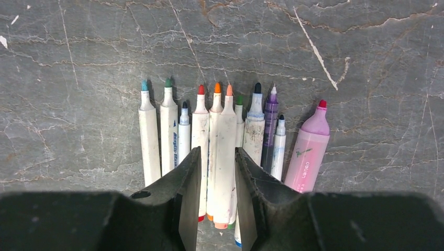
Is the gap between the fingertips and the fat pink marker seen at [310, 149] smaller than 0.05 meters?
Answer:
No.
